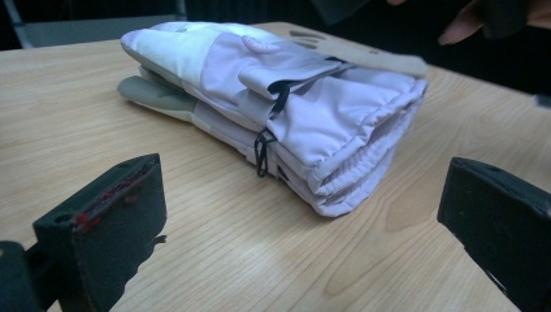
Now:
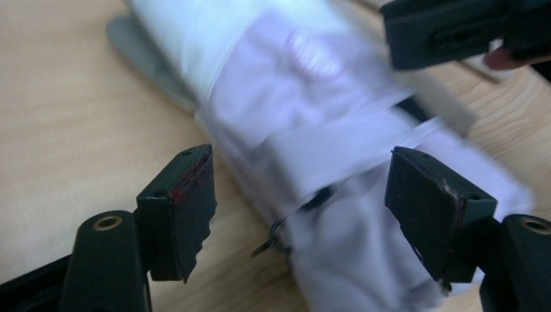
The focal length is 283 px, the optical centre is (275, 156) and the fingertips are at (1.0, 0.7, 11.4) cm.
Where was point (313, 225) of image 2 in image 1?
[285, 119]
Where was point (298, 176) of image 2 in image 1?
[263, 79]
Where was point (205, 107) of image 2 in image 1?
[198, 86]
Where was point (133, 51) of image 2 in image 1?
[139, 94]
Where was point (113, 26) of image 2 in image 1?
[122, 84]
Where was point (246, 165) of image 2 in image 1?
[233, 110]
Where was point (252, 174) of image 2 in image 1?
[239, 112]
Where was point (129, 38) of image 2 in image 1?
[135, 85]
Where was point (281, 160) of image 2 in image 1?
[250, 76]
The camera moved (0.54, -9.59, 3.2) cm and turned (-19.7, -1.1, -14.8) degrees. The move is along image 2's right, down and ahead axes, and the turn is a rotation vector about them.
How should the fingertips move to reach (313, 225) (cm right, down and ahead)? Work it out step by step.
In image 1: (285, 119)
Lens distortion: small
With the camera's turn undone = (285, 119) rotated by (19.7, 1.1, 14.8) degrees = (316, 17)
Shift in y = 17 - 225 = -208 px
Pixels from centre = 17 - 156 = -139 px
Depth = (focal length * move down - pixels from centre * move ahead) / shift = (283 * (-9.59) - (-139) * 3.2) / (-208) = (-2713.97 - (-444.8)) / (-208) = -2269.17 / (-208) = 10.9 cm
Right of the camera = (x - centre x) * depth / focal length = (313 - 275) * 10.9 / 283 = 1.5 cm
Down from the camera = (y - centre y) * depth / focal length = (225 - 156) * 10.9 / 283 = 2.7 cm
From the fingertips = (right, down, depth) - fingertips = (1.5, 2.7, 10.9) - (1.0, 0.7, 11.4) = (0.5, 2.0, -0.5) cm
Between the fingers? maybe
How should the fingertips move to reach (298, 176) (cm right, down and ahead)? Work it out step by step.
In image 1: (263, 79)
Lens distortion: small
With the camera's turn undone = (263, 79) rotated by (19.7, 1.1, 14.8) degrees = (305, -40)
Shift in y = -40 - 176 = -216 px
Pixels from centre = -40 - 156 = -196 px
Depth = (focal length * move down - pixels from centre * move ahead) / shift = (283 * (-9.59) - (-196) * 3.2) / (-216) = (-2713.97 - (-627.2)) / (-216) = -2086.77 / (-216) = 9.7 cm
Right of the camera = (x - centre x) * depth / focal length = (298 - 275) * 9.7 / 283 = 0.8 cm
Down from the camera = (y - centre y) * depth / focal length = (176 - 156) * 9.7 / 283 = 0.7 cm
From the fingertips = (right, down, depth) - fingertips = (0.8, 0.7, 9.7) - (1.0, 0.7, 11.4) = (-0.2, 0.0, -1.7) cm
Between the fingers? yes
